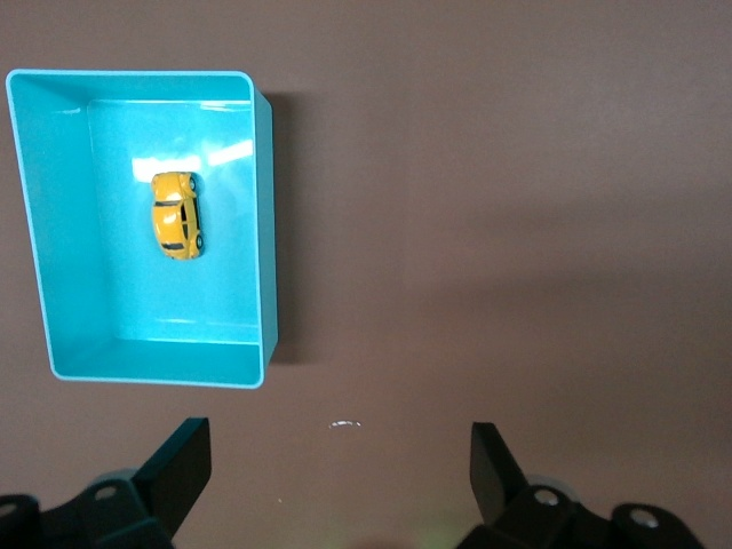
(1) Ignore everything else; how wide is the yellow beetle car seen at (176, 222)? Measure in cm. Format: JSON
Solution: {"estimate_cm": 5.2}
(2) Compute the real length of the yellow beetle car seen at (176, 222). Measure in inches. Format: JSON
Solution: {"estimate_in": 3.9}
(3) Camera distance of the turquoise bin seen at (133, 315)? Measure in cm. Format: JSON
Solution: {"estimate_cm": 58.1}
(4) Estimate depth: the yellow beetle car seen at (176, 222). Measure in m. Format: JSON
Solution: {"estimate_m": 0.513}
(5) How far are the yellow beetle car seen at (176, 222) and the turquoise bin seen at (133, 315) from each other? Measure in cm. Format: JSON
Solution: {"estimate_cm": 15.8}
